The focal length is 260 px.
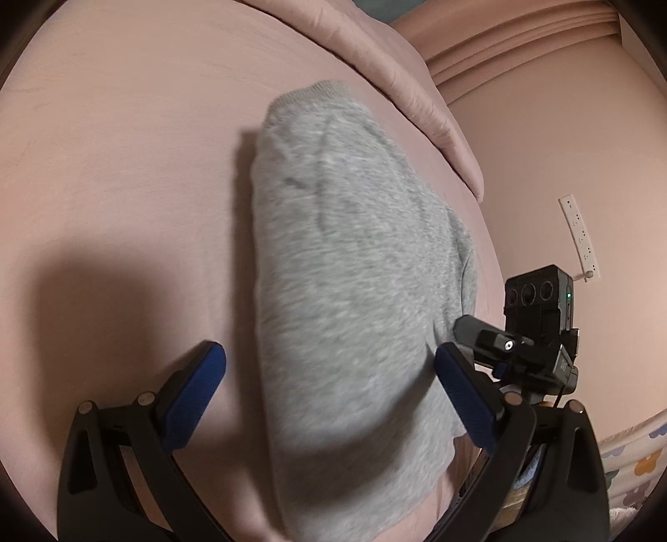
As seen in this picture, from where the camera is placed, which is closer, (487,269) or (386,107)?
(386,107)

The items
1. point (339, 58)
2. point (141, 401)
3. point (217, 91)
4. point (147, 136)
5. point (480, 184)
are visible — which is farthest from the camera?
point (480, 184)

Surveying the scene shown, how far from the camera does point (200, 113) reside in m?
0.121

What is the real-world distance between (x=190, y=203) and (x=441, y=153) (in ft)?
2.415

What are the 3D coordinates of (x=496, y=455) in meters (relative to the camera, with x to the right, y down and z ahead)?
(0.040, 0.045, 0.043)

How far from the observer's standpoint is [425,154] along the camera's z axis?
0.460m

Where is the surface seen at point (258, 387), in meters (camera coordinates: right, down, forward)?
(-0.037, 0.054, 0.111)

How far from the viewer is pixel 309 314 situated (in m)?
0.092

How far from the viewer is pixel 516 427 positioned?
5.1 centimetres

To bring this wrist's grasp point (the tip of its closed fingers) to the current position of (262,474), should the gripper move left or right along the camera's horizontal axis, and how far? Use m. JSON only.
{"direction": "left", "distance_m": 0.035}

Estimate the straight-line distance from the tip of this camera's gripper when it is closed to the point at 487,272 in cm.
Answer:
54.6

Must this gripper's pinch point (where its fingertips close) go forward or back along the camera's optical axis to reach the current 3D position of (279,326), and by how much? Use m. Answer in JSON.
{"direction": "back", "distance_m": 0.039}

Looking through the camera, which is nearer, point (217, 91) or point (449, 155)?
point (217, 91)

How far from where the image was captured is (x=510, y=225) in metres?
1.102

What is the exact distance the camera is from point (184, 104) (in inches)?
4.45

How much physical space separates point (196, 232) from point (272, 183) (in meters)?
0.042

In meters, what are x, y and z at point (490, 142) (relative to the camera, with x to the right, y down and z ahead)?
(0.907, -0.767, 1.172)

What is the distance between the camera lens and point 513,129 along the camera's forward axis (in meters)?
1.065

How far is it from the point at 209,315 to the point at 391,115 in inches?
17.44

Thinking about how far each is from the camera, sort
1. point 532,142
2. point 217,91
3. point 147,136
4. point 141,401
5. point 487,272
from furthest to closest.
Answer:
point 532,142, point 487,272, point 217,91, point 147,136, point 141,401

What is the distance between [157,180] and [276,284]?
0.262 ft

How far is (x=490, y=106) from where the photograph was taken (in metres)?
1.151

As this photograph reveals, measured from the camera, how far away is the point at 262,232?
105mm

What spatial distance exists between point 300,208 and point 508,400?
0.348 feet

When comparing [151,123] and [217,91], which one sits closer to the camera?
[151,123]

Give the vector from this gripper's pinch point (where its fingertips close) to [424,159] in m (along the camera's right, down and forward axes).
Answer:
(0.167, -0.249, 0.302)

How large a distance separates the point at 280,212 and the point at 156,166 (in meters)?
0.071
